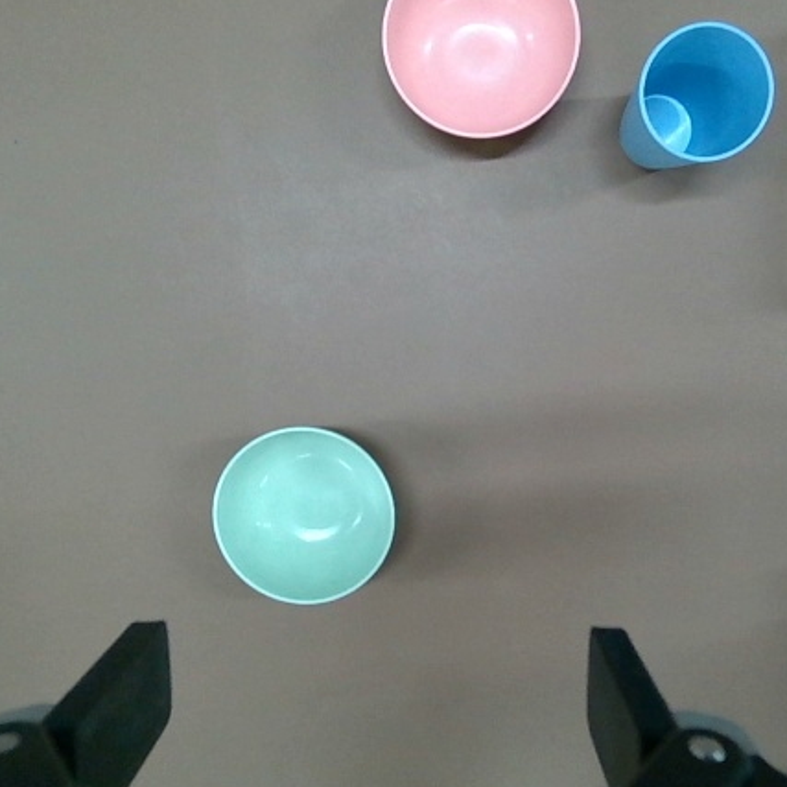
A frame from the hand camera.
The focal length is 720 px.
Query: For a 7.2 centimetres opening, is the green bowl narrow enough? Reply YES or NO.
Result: NO
